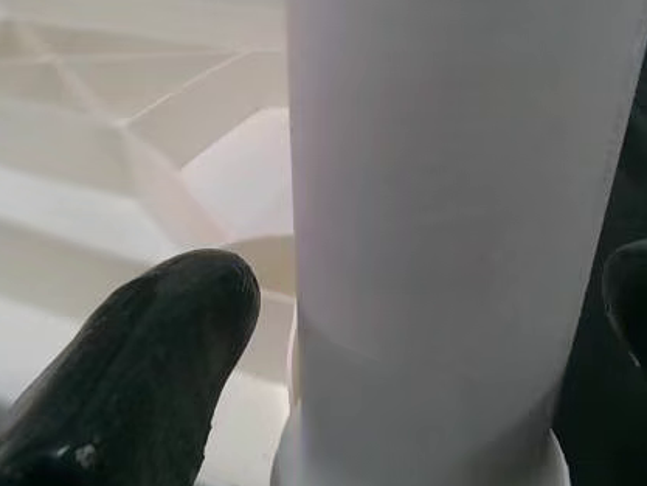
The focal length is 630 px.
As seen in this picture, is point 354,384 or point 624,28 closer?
point 624,28

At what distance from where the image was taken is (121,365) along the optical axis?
6.8 cm

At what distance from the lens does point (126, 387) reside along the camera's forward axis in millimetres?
67

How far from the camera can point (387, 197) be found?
0.198 feet

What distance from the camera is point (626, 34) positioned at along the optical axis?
0.174ft

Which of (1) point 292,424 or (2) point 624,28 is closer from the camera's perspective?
(2) point 624,28

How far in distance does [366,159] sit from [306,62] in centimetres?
1.1

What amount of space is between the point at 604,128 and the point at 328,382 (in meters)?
0.042

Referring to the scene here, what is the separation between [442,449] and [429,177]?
3.5 centimetres

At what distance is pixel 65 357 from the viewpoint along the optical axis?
6.8 centimetres

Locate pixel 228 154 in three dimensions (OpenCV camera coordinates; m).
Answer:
(-0.044, -0.041, 0.294)

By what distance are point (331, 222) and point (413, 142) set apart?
0.015 m

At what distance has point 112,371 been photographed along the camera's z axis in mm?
67

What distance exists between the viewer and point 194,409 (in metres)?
0.079

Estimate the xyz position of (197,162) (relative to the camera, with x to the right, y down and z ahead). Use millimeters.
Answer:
(-56, -37, 288)

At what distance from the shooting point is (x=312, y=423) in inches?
3.13

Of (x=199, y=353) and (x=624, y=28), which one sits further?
(x=199, y=353)

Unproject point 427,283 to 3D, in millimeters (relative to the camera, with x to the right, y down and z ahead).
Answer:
(11, 4, 63)

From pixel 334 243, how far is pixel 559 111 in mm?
27

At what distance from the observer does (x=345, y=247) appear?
0.067 m

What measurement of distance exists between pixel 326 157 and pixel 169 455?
0.038 m
